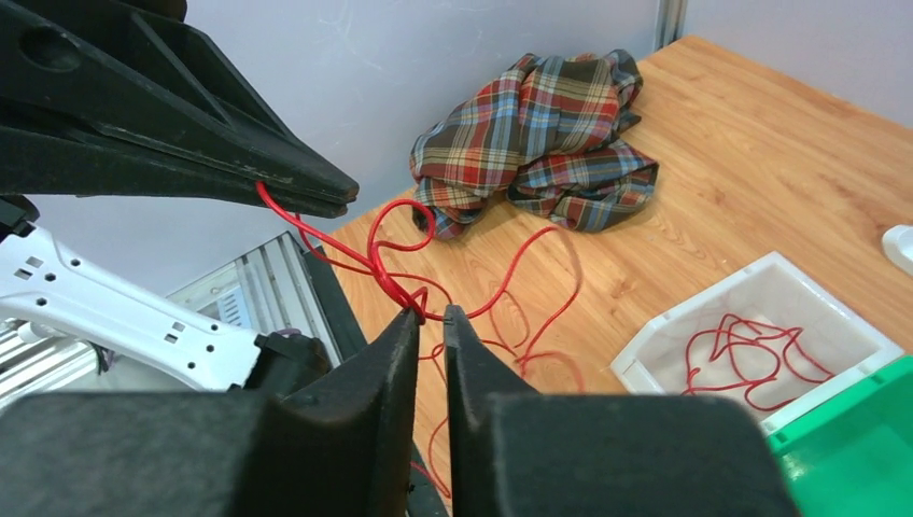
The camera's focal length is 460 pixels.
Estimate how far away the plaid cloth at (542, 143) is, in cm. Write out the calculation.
Real size: about 26.9 cm
Opposite edges: (412, 150), (619, 139)
Size in the image = sqrt((619 - 412)^2 + (150 - 139)^2) = 207 px
Depth = focal length * real size / size in the image = 460 * 26.9 / 207 = 59.8 cm
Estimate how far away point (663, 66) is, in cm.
74.0
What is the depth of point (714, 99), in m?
0.671
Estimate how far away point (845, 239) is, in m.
0.499
